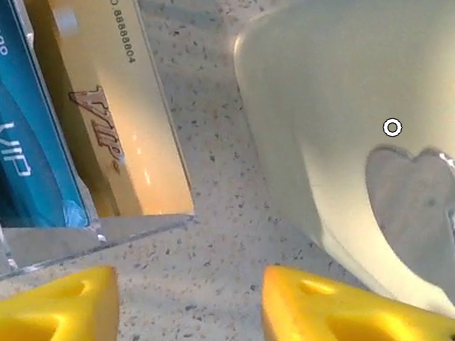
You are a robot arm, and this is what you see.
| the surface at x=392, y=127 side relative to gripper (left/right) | Right. |
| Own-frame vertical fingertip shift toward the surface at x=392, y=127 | Up. |
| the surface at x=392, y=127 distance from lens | 5 inches. |
